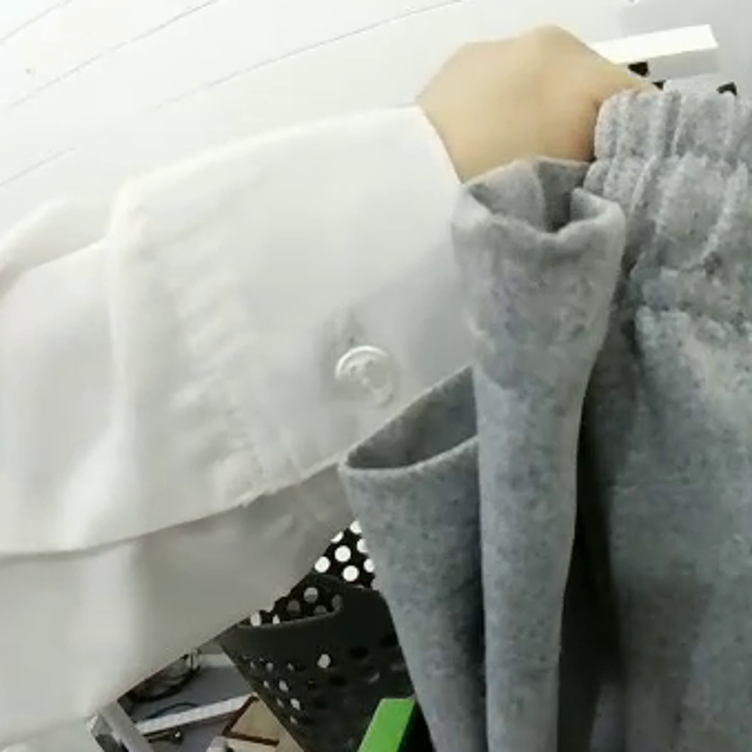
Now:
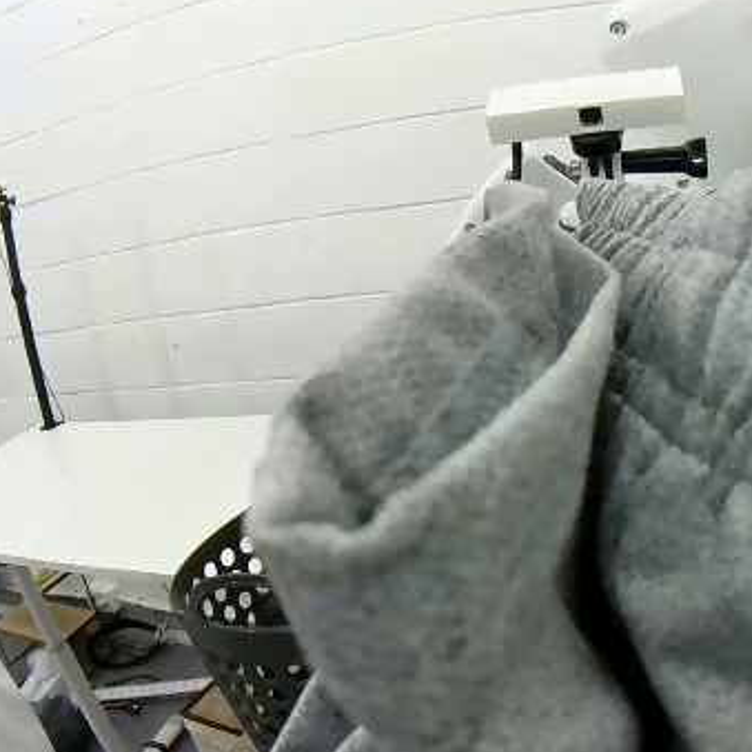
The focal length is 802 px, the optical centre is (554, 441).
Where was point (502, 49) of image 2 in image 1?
[447, 39]
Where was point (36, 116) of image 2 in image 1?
[0, 170]
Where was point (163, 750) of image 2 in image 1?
out of view
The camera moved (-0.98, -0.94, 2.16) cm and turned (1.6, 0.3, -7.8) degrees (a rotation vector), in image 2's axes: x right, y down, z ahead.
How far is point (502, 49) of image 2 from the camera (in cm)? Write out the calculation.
In image 1: (447, 39)
Lens distortion: too large to triangulate
Depth by eye ≈ 156.0 cm
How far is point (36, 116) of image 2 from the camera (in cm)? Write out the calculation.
In image 1: (0, 170)
Lens distortion: too large to triangulate
Depth by eye ≈ 171.1 cm
